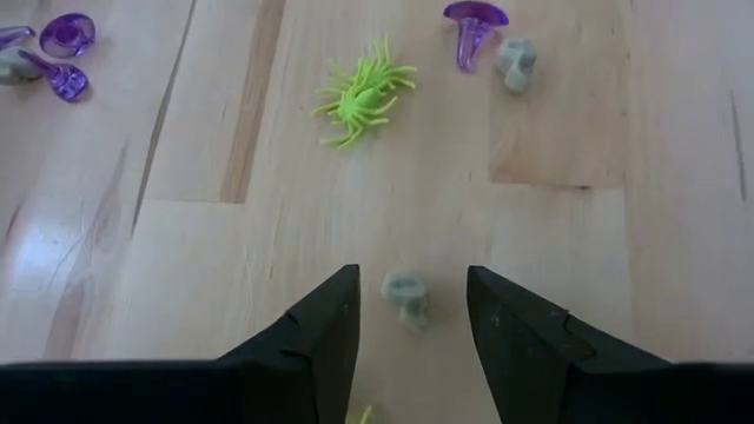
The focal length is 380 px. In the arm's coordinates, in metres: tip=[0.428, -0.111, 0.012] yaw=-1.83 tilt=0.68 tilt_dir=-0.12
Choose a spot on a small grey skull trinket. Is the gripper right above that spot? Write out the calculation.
Small grey skull trinket: at (407, 298)
Spot straight below the gripper: (417, 288)
Error right in the picture ≈ -0.003 m
Error up in the picture ≈ -0.003 m
Picture right, in the arm's axes = (cos(yaw), sin(yaw)) = (cos(-1.83), sin(-1.83)) = (-0.256, -0.967)
Picture up, in the arm's axes = (-sin(yaw), cos(yaw)) = (0.967, -0.256)
Move = error right × picture right + error up × picture up = -0.003 × (-0.256, -0.967) + (-0.003) × (0.967, -0.256) = (-0.002, 0.004) m
Target = tip + move = (0.428, -0.111) + (-0.002, 0.004) = (0.426, -0.107) m
Distance to move = √((-0.002)² + 0.004²) = 0.004 m
Lined up (within 0.02 m)? 0.004 < 0.02, so yes
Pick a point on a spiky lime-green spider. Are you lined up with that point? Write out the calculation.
Spiky lime-green spider: at (363, 101)
Spot straight below the gripper: (417, 288)
Error right in the picture ≈ -0.017 m
Error up in the picture ≈ 0.066 m
Picture right, in the arm's axes = (cos(yaw), sin(yaw)) = (cos(-1.83), sin(-1.83)) = (-0.256, -0.967)
Picture up, in the arm's axes = (-sin(yaw), cos(yaw)) = (0.967, -0.256)
Move = error right × picture right + error up × picture up = -0.017 × (-0.256, -0.967) + 0.066 × (0.967, -0.256) = (0.068, 0.000) m
Target = tip + move = (0.428, -0.111) + (0.068, 0.000) = (0.496, -0.111) m
Distance to move = √(0.068² + 0.000²) = 0.068 m
Lined up (within 0.02 m)? 0.068 ≥ 0.02, so no
